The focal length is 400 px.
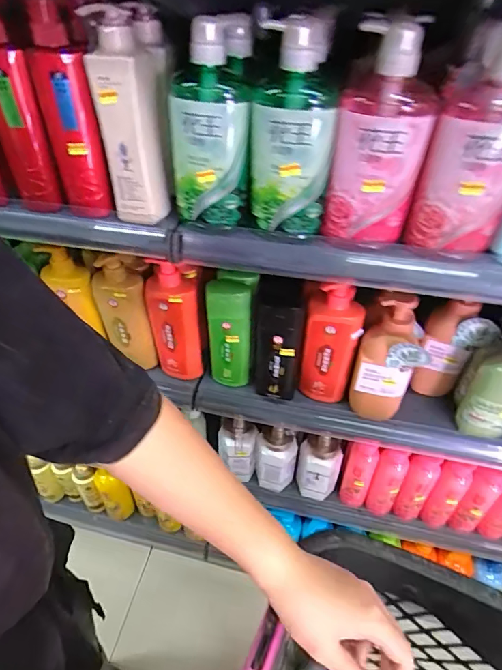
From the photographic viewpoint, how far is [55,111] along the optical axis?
46.9cm

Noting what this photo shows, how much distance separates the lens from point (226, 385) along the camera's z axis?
2.486 ft

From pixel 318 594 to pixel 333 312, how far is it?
15.57 inches

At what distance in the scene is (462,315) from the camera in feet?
2.084

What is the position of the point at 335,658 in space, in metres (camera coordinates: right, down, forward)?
(0.072, 0.273, 0.338)

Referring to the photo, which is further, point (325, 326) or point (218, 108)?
point (325, 326)

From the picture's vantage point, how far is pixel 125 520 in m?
1.179

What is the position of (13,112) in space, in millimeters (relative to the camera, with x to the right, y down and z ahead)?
(-289, -270, 486)

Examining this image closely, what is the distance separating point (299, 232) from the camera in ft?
1.659

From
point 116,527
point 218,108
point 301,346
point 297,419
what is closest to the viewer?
point 218,108

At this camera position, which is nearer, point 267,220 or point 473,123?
point 473,123

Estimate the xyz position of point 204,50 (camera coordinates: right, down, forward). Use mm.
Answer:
(-49, -296, 415)

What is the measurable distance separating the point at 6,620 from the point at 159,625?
1.051m

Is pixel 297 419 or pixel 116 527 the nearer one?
pixel 297 419

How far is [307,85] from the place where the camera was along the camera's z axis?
413 mm

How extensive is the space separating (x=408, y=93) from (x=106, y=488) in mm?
1133

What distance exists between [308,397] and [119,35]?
59.3 cm

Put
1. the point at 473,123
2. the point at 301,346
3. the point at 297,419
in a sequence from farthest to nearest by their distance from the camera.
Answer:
the point at 297,419, the point at 301,346, the point at 473,123

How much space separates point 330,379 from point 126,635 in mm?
1004

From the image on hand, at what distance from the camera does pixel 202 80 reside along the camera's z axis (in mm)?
428

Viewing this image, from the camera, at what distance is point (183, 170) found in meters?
0.492

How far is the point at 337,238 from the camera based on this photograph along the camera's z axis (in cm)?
49.8

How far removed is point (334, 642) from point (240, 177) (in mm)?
484
